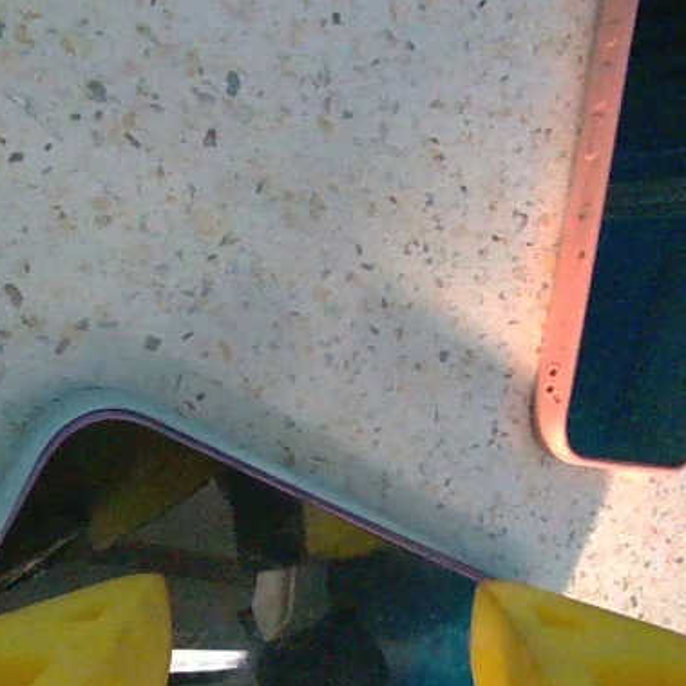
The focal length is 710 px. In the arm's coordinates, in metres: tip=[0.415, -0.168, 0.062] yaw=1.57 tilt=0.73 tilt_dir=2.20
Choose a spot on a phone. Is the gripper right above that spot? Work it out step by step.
Phone: at (183, 505)
Where the gripper would land: (191, 540)
Offset right in the picture: about -0.002 m
Offset up in the picture: about 0.006 m
Picture right, in the arm's axes = (cos(yaw), sin(yaw)) = (cos(1.57), sin(1.57)) = (0.001, 1.000)
Picture up, in the arm's axes = (-sin(yaw), cos(yaw)) = (-1.000, 0.001)
Move = offset right * picture right + offset up * picture up = -0.002 * (0.001, 1.000) + 0.006 * (-1.000, 0.001) = (-0.006, -0.002) m
Target = tip + move = (0.415, -0.168) + (-0.006, -0.002) = (0.409, -0.170) m
Length of the move = sqrt((-0.006)^2 + (-0.002)^2) = 0.006 m
Lined up (within 0.02 m)? 0.006 < 0.02, so yes
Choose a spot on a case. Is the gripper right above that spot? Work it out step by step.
Case: at (654, 216)
Where the gripper would land: (191, 540)
Offset right in the picture: about 0.141 m
Offset up in the picture: about 0.068 m
Picture right, in the arm's axes = (cos(yaw), sin(yaw)) = (cos(1.57), sin(1.57)) = (0.001, 1.000)
Picture up, in the arm's axes = (-sin(yaw), cos(yaw)) = (-1.000, 0.001)
Move = offset right * picture right + offset up * picture up = 0.141 * (0.001, 1.000) + 0.068 * (-1.000, 0.001) = (-0.068, 0.141) m
Target = tip + move = (0.415, -0.168) + (-0.068, 0.141) = (0.347, -0.027) m
Length of the move = sqrt((-0.068)^2 + 0.141^2) = 0.157 m
Lined up (within 0.02 m)? 0.157 >= 0.02, so no
